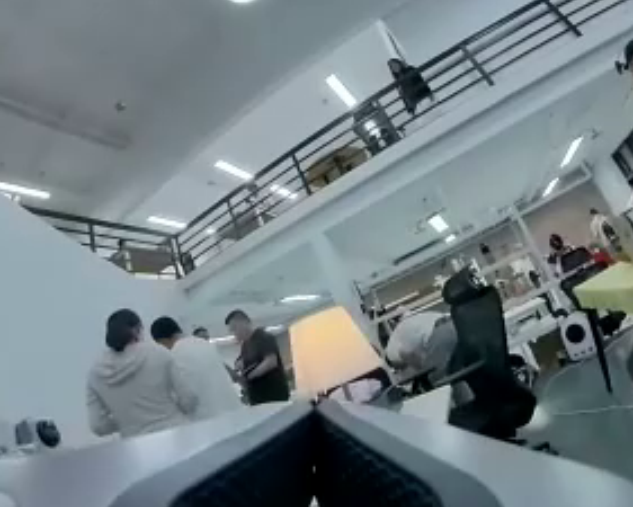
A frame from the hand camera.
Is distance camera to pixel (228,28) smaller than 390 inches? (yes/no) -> yes
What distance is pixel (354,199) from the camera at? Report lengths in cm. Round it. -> 383 centimetres
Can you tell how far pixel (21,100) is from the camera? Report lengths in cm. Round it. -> 417 centimetres
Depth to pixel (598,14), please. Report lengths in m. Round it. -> 2.74 metres
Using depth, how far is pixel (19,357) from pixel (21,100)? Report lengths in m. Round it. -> 4.92 metres
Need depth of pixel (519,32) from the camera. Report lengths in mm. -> 3261 millimetres
